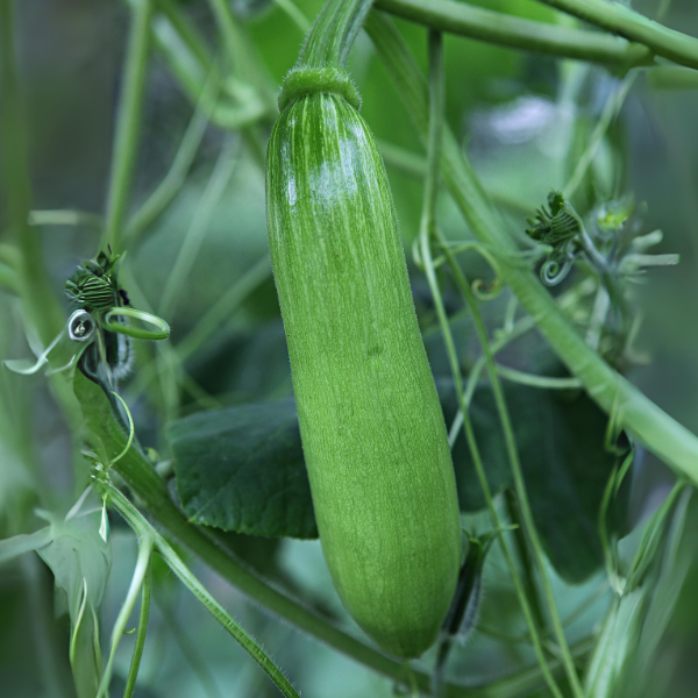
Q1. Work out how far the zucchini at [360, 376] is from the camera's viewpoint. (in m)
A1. 0.338 m

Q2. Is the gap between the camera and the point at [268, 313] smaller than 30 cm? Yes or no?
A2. no

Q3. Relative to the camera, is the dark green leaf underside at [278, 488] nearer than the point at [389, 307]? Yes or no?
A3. no

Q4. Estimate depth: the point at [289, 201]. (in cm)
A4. 33.9 cm

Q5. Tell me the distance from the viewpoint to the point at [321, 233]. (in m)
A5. 0.336 m

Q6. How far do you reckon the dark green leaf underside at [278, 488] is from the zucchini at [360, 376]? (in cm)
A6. 8.7 cm

